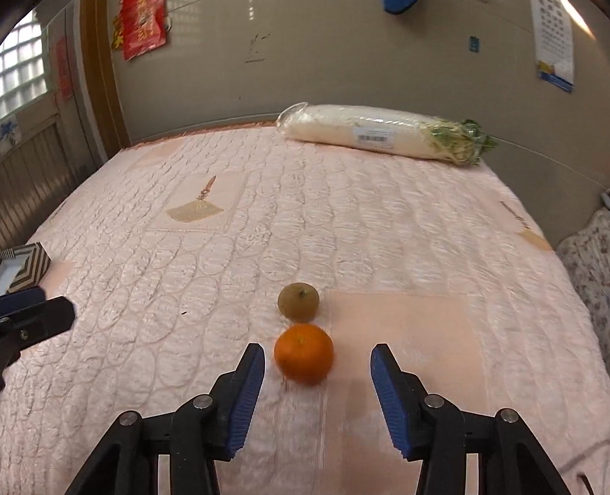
1. camera to the surface at (431, 181) distance pls
In m, please. Round it.
0.31 m
2. camera to the surface at (314, 449) distance pls
In m, please. Round it.
0.10 m
3. camera to the surface at (363, 239) distance pls
In m, please. Round it.
0.22 m
4. camera to the surface at (145, 475) distance pls
In m, please. Round it.
0.04 m
